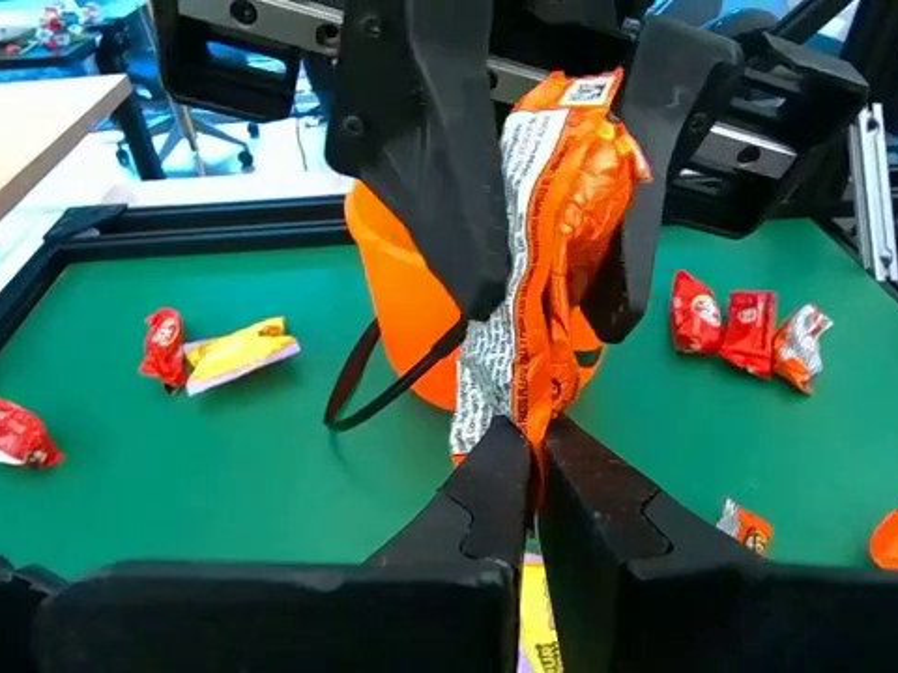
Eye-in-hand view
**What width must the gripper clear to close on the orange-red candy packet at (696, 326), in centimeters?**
Approximately 3 cm.

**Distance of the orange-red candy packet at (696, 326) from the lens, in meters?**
It's roughly 0.44 m from the lens.

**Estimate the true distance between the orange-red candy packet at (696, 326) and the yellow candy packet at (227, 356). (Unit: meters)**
0.33 m or so.

